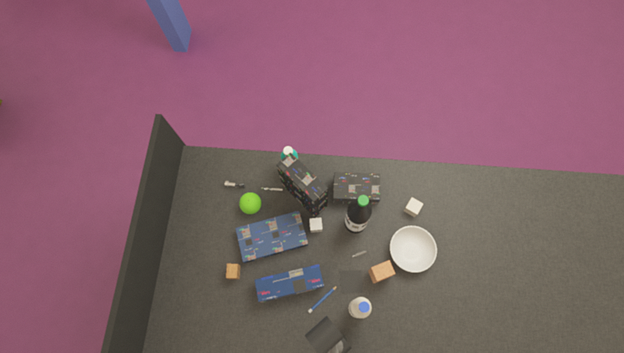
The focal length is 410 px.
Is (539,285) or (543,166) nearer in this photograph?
(539,285)

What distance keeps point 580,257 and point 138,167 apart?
2.17 m

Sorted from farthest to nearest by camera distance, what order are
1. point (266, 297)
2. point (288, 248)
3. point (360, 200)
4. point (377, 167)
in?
point (377, 167)
point (288, 248)
point (266, 297)
point (360, 200)

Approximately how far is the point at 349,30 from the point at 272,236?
5.663 feet

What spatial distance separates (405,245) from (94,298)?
166.8cm

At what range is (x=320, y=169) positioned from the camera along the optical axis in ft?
4.96

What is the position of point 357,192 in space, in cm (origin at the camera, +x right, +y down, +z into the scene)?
(15.9, 5.5, 141.1)

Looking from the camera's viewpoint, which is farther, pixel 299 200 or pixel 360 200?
pixel 299 200

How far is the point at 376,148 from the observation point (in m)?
2.35

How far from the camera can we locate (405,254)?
1.40m

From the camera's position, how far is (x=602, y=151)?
7.601ft

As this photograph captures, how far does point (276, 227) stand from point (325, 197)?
21.4 centimetres

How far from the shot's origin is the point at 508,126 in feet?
7.81

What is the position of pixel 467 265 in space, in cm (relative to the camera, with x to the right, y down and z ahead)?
(52.9, 30.4, 138.5)

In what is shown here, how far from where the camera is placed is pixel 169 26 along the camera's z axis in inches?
93.42

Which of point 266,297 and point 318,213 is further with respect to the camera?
point 318,213

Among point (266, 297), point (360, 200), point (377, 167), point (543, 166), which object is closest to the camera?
point (360, 200)

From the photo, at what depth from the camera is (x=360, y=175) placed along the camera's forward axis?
143.1cm

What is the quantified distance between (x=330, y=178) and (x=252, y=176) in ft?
0.96

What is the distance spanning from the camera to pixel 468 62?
2528 mm

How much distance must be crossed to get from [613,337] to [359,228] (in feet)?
2.88

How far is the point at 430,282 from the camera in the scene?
4.496 feet

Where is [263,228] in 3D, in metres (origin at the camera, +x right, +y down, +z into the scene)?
(-0.166, 0.179, 1.406)
